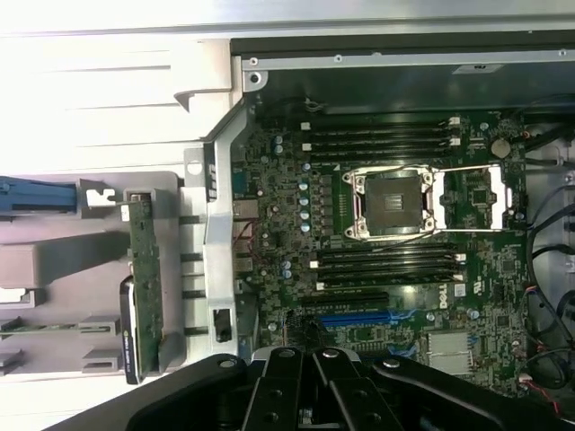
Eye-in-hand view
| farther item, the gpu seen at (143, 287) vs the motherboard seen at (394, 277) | the motherboard |
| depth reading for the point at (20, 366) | 36.6 centimeters |
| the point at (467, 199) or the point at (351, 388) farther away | the point at (467, 199) |
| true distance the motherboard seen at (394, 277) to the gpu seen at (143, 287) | 24.2 centimeters |
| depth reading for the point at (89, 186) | 33.9 centimeters |
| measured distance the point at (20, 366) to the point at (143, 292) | 18.8 centimeters |
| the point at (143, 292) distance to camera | 30.7 centimeters |
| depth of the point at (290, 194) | 35.8 centimeters |
